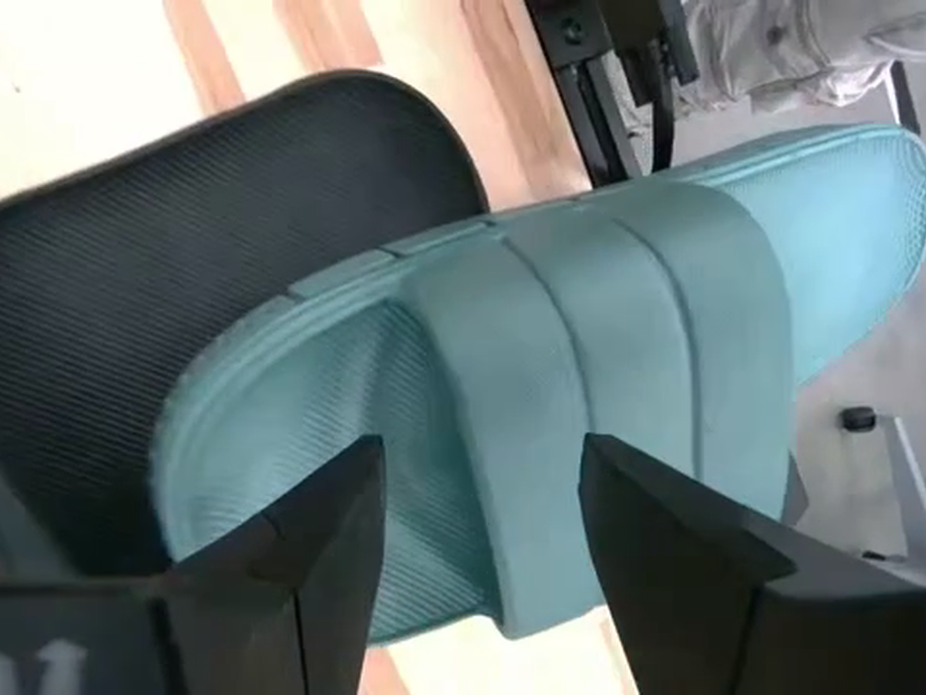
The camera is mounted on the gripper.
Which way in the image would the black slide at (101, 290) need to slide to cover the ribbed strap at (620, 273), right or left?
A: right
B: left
A
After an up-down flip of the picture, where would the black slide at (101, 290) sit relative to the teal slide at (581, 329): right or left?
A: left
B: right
A
